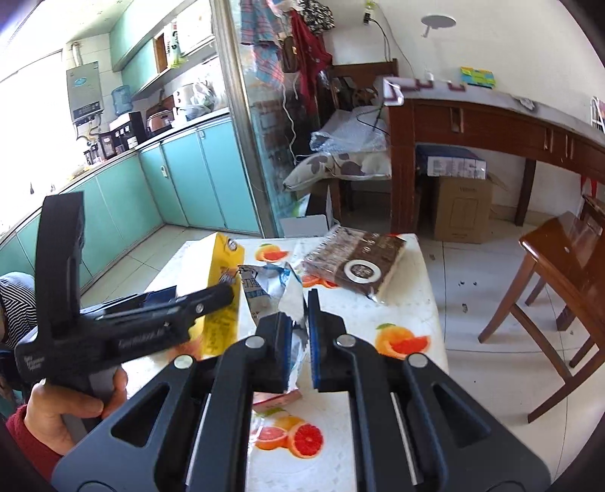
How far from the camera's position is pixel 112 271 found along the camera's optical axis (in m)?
1.35

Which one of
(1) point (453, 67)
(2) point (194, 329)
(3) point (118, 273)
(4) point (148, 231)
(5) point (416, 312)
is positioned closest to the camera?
(2) point (194, 329)

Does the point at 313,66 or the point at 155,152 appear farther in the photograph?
the point at 155,152

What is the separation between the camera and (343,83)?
1117mm

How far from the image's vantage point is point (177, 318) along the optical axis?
105 mm

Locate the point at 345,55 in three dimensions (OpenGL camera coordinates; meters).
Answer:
(0.254, 1.057, -1.035)

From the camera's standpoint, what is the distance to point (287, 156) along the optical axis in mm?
1039

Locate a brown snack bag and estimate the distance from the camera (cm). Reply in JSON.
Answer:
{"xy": [359, 263], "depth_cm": 34.2}

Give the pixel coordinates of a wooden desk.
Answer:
(492,121)

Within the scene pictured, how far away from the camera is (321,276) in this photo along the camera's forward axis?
0.36 meters

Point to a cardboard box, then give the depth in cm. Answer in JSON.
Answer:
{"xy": [461, 208], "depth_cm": 93.0}

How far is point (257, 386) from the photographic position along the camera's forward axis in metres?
0.07

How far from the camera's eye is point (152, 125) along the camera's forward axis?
1.49 m

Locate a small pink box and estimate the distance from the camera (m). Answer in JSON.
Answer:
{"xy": [276, 399], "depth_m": 0.203}

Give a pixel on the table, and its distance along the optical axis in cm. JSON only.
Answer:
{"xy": [408, 303], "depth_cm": 29.5}

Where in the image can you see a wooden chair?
[567,265]

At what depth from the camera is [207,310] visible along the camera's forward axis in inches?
5.82

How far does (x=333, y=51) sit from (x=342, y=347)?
4.922ft

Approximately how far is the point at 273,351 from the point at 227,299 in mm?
100

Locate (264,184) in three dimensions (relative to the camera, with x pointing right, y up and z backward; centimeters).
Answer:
(-14.2, 20.4, -87.5)

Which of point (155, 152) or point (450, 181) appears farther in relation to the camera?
point (155, 152)

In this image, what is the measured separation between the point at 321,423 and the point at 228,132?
119.4 cm

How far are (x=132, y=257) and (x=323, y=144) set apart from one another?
160.2cm
